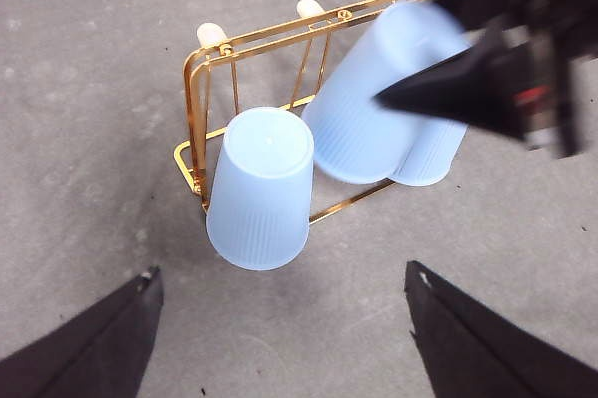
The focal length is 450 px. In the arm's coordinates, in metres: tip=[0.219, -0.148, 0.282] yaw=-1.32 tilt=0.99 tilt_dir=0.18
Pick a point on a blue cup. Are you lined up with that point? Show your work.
Blue cup: at (261, 192)
Going straight down, the gripper lands: below the picture
Error right in the picture ≈ -0.002 m
Error up in the picture ≈ 0.104 m
Picture right, in the arm's axes = (cos(yaw), sin(yaw)) = (cos(-1.32), sin(-1.32)) = (0.248, -0.969)
Picture up, in the arm's axes = (-sin(yaw), cos(yaw)) = (0.969, 0.248)
Move = error right × picture right + error up × picture up = -0.002 × (0.248, -0.969) + 0.104 × (0.969, 0.248) = (0.100, 0.028) m
New position = tip + move = (0.219, -0.148) + (0.100, 0.028) = (0.319, -0.120) m
Distance to move = √(0.100² + 0.028²) = 0.104 m
Lined up (within 0.02 m)? 0.104 ≥ 0.02, so no
